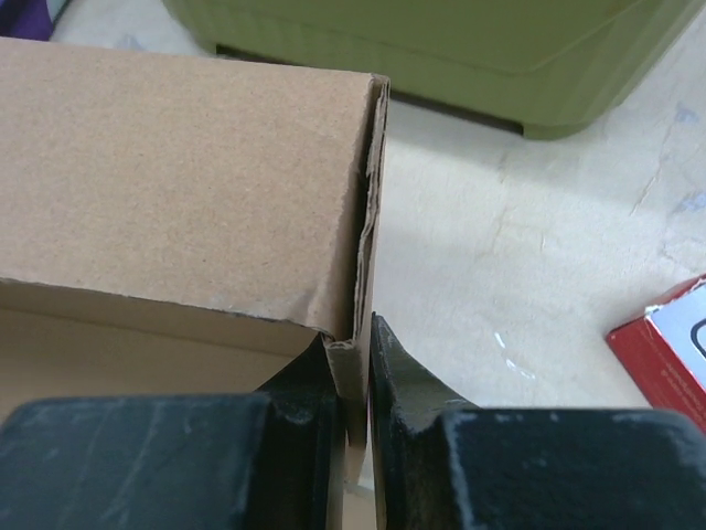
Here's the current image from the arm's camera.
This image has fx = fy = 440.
If the image were cropped to keep only x < width / 2, would the part of the box seen at <188, 177> be cut out? no
If the gripper swept sideways toward the red packet seen at <663, 348>, which of its sides, left or right, would the gripper reach last, as seen from the camera? right
